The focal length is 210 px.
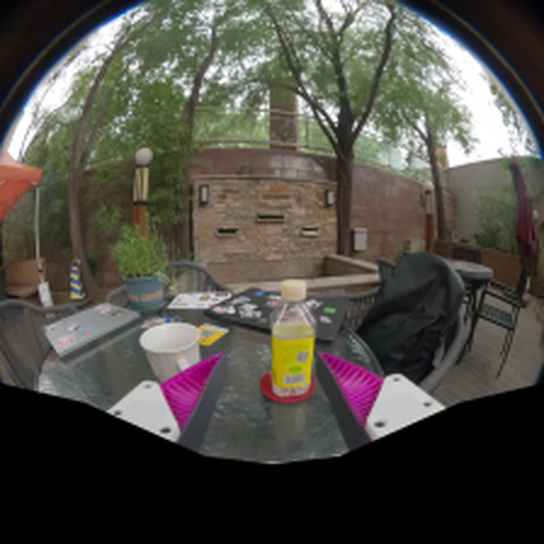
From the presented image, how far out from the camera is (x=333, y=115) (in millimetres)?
2986

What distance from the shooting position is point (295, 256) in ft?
12.624

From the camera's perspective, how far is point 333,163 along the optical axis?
352.9cm

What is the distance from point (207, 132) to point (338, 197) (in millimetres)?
2624

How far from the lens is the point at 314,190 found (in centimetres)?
361.2

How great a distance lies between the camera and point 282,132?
3.154 metres

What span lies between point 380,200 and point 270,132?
2468 mm

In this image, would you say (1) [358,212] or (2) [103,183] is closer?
(2) [103,183]

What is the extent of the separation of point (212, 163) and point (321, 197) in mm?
2030

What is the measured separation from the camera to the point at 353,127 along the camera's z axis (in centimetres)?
302.7

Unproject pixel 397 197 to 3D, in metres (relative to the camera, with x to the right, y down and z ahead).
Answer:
(2.638, -1.555, 3.771)

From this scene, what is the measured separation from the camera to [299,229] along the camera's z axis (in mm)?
3743

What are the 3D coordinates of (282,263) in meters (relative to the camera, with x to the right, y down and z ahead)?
(0.173, -0.132, 3.834)

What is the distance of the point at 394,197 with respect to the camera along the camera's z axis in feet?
12.329

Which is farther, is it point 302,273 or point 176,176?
point 302,273

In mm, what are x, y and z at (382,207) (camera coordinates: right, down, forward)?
(2209, -1279, 3758)

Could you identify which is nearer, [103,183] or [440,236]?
[103,183]

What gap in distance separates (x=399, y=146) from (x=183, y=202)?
14.657ft

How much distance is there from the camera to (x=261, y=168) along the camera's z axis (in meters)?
3.314

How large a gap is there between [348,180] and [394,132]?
1.844 m

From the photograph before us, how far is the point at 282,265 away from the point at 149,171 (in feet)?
9.404
